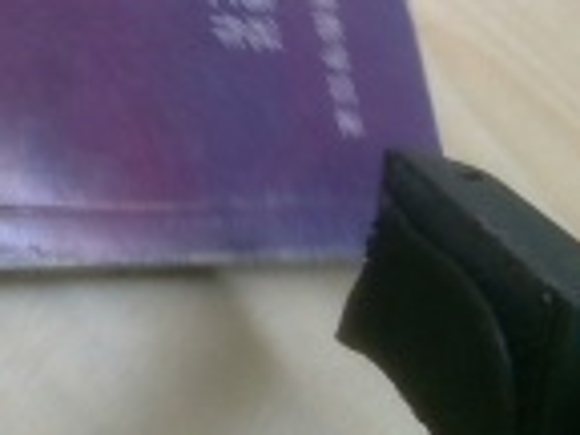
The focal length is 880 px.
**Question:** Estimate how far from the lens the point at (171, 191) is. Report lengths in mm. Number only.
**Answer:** 124

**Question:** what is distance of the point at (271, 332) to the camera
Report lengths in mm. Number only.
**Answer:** 127

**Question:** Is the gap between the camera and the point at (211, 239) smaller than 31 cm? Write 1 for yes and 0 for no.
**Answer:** 1

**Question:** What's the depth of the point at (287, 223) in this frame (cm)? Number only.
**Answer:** 13.3

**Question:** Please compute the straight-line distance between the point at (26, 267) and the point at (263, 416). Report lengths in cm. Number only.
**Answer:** 3.8

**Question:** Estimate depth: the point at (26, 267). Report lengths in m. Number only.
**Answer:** 0.112

